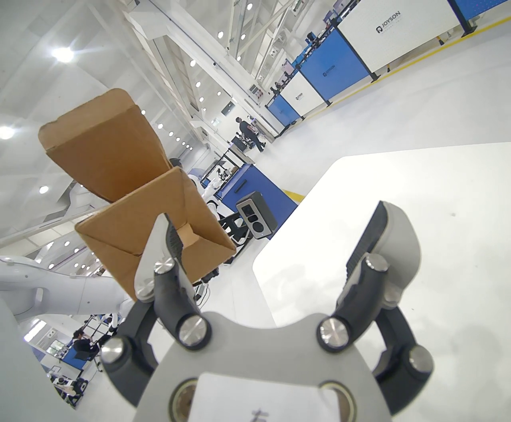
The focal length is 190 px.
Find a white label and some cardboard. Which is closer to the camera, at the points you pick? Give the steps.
White label: pixel (220, 397), depth ~ 4.3 cm
Cardboard: pixel (103, 142), depth ~ 14.7 cm
Depths: 4.3 < 14.7
Closer: white label
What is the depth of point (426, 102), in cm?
171.3
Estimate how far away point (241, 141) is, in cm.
559.2
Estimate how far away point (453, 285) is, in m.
0.271
